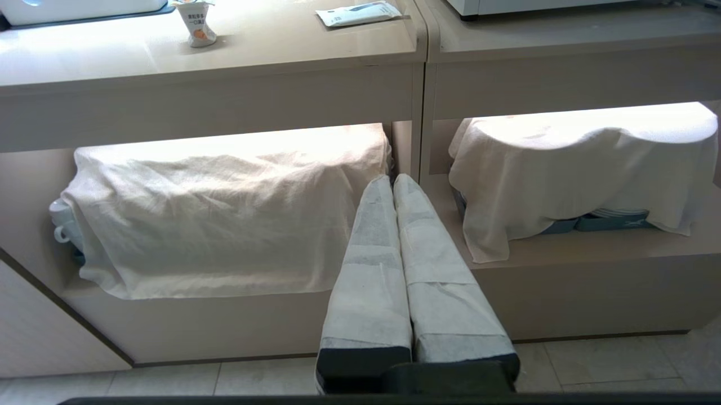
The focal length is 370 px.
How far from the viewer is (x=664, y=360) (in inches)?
41.84

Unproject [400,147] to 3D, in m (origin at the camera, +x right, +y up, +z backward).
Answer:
(0.077, 0.120, -0.740)

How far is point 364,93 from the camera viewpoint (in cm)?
52.7

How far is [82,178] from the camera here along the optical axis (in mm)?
859

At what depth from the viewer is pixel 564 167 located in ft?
2.514

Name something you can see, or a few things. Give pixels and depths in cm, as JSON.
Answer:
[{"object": "cloth-covered shelves", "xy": [225, 219], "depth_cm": 81.6}]

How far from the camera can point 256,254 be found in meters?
0.846

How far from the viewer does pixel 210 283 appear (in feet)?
2.759

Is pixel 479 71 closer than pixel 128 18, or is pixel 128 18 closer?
pixel 479 71

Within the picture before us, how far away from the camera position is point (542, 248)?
34.02 inches

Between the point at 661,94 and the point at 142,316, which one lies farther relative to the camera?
the point at 142,316

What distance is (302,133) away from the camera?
861mm

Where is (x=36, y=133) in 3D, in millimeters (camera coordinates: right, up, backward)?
(-494, 111, -552)

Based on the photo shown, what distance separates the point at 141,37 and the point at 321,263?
54.2 centimetres

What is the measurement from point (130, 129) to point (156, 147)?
1.098 feet

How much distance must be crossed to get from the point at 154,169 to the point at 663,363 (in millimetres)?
1471

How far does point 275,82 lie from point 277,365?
2.934 ft

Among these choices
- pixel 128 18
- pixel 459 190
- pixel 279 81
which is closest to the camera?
pixel 279 81
